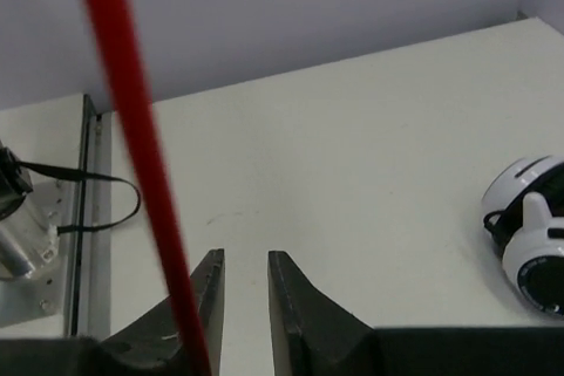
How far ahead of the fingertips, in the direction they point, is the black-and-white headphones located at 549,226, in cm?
13.5
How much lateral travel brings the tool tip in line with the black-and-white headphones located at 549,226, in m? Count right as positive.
0.238
